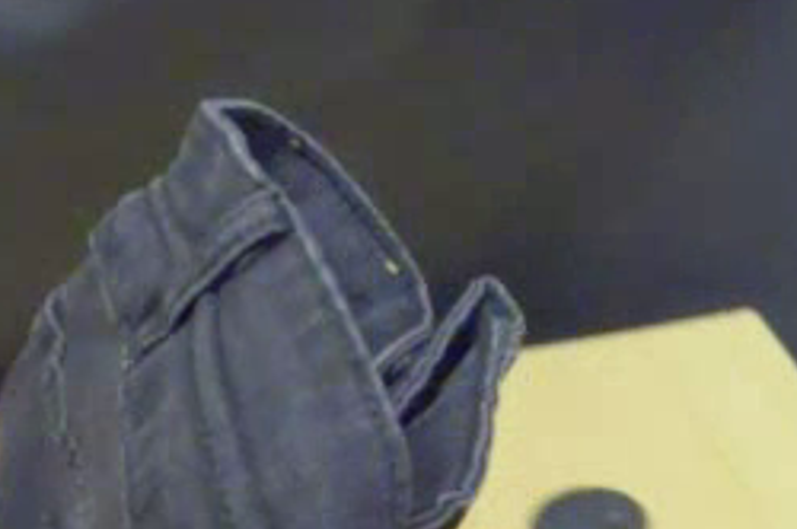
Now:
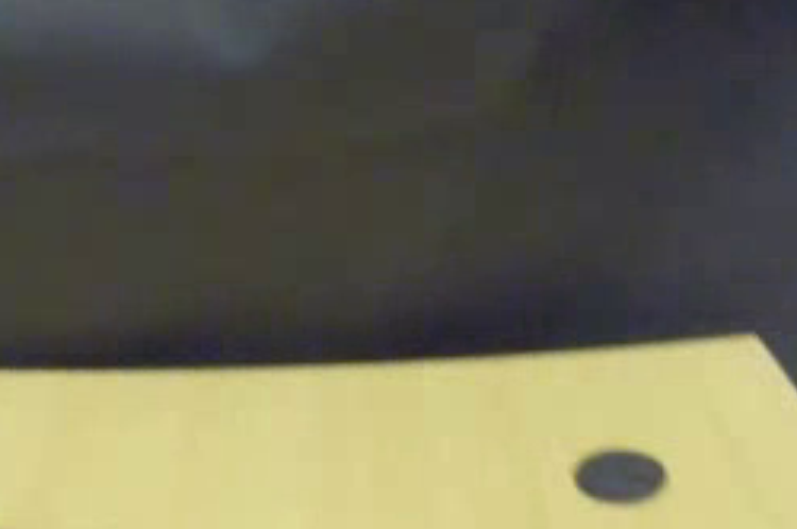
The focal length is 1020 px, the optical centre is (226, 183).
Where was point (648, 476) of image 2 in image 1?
[629, 523]
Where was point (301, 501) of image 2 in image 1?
out of view
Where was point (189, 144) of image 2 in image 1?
[2, 141]
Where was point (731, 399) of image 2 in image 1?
[719, 386]
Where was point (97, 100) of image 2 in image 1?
out of view
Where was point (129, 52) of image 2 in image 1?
out of view
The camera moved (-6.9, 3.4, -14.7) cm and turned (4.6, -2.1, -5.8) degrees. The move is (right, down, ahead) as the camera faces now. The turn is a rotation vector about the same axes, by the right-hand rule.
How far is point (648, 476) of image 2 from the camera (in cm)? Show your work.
In image 1: (629, 523)
Lens distortion: too large to triangulate
Depth by eye ~ 55.2 cm
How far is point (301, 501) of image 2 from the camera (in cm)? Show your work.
In image 1: out of view, so can't triangulate
Depth by eye ~ 56.9 cm
